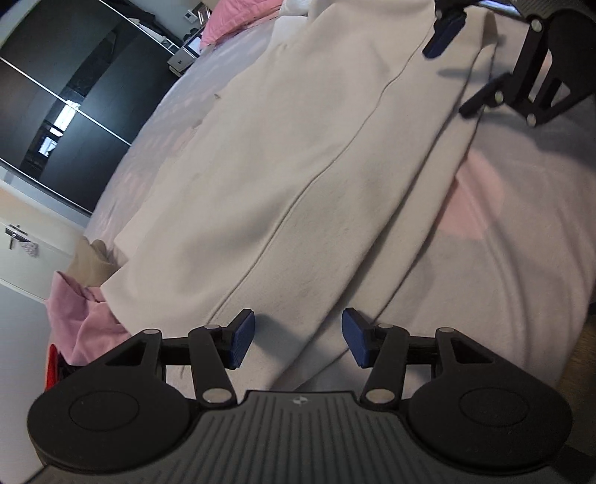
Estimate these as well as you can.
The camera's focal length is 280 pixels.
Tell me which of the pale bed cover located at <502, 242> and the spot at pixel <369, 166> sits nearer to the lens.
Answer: pale bed cover located at <502, 242>
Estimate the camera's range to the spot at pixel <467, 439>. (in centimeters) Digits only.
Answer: 4.1
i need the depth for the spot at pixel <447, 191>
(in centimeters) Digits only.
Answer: 15.1
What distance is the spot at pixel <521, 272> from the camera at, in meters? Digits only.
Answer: 0.112
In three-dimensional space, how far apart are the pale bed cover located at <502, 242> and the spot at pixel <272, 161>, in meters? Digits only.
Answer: 0.182
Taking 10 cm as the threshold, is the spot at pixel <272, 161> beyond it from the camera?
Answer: yes
